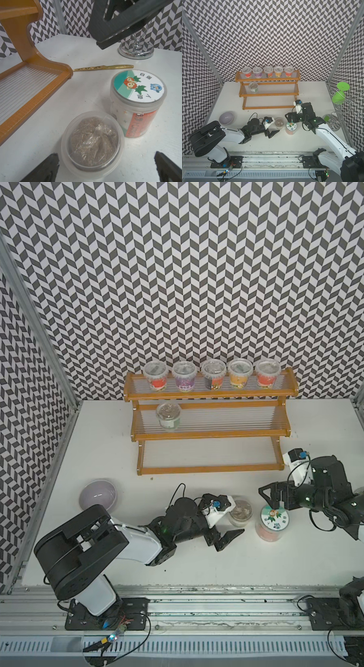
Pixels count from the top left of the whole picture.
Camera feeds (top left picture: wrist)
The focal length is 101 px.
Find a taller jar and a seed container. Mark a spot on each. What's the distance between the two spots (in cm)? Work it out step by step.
Taller jar: pixel (137, 101), depth: about 13.8 cm
Seed container: pixel (92, 142), depth: about 12.3 cm
Gap in the image plane: about 7.6 cm
Depth gap = 13.8 - 12.3 = 1.5 cm
Straight-line distance = sqrt(gap in the image plane^2 + depth gap^2) = sqrt(7.6^2 + 1.5^2) = 7.7 cm
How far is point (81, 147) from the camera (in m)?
0.12
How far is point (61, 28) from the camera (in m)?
0.63
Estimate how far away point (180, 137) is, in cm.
19.0
